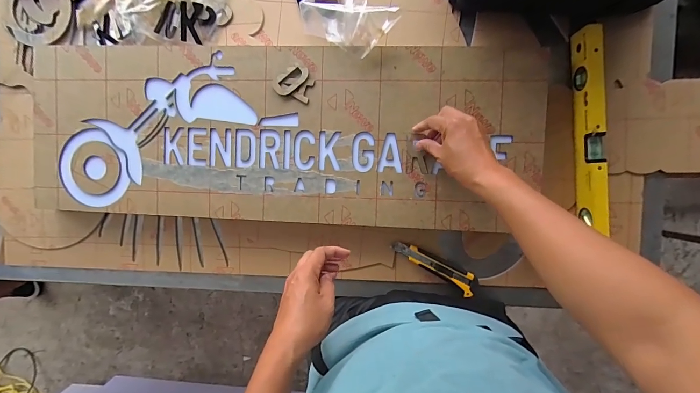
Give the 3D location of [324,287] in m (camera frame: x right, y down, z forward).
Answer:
(-0.033, 0.119, 0.438)

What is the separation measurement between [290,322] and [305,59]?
421mm

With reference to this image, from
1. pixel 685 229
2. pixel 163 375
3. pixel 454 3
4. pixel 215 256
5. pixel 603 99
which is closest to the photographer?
pixel 603 99

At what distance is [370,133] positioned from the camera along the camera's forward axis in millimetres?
570

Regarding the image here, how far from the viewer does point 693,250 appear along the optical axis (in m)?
1.272

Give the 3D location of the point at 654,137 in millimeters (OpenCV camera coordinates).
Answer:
(509, -99, 560)

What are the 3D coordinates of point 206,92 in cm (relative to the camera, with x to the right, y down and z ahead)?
(-25.7, -18.6, 59.8)

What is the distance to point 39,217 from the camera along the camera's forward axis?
678 mm

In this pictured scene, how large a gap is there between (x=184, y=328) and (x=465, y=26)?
1.564m

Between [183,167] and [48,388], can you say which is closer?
[183,167]

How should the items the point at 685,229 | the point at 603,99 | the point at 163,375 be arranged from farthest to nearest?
the point at 163,375 → the point at 685,229 → the point at 603,99

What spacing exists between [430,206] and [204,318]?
127.5 cm

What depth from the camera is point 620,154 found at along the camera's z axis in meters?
0.571

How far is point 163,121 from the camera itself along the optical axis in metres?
0.609

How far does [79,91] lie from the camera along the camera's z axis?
0.623 metres

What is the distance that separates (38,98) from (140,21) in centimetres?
24.8

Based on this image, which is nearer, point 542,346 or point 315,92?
point 315,92

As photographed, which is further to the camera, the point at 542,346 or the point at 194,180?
the point at 542,346

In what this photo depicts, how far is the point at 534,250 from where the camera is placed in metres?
0.376

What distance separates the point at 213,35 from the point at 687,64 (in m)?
1.623

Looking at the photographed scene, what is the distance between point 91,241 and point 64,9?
1.522 ft

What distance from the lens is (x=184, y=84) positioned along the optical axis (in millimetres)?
600

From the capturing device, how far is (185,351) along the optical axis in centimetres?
148.2
